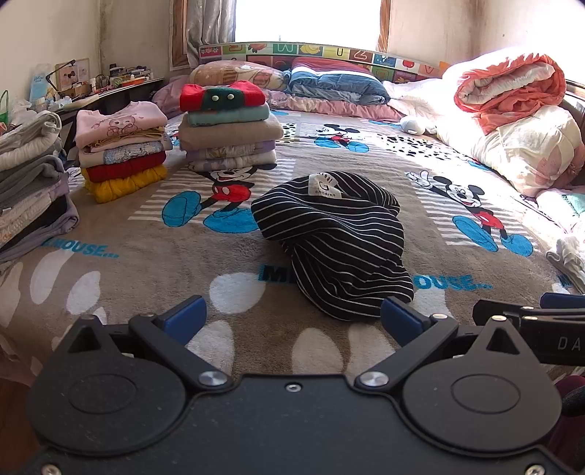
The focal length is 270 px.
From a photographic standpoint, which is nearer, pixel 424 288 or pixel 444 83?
pixel 424 288

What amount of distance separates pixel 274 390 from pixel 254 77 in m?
1.602

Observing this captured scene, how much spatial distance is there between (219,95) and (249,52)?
138.7cm

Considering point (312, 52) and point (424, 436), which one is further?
point (312, 52)

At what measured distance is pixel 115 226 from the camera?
1.406ft

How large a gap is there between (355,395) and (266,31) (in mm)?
2049

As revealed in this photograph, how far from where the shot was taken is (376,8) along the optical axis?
1.331 meters

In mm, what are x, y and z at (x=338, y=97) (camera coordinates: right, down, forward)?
(237, -738, 1314)

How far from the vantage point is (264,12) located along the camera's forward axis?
4.590 ft

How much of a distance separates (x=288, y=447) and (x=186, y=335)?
0.088 metres

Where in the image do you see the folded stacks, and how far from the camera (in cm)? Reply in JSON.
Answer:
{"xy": [230, 128], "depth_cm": 57.4}

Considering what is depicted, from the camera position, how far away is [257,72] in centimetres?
134.8

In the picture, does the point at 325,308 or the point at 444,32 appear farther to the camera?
the point at 444,32

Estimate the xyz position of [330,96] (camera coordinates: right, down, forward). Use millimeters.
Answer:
(195, -740, 1311)

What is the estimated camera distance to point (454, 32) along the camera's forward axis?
4.347 ft

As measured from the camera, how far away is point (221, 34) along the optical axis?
1.433m

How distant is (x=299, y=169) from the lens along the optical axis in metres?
0.658

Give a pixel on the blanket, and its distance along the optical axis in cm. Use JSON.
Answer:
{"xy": [121, 278], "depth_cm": 33.0}

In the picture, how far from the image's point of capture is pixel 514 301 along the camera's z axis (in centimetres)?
32.2
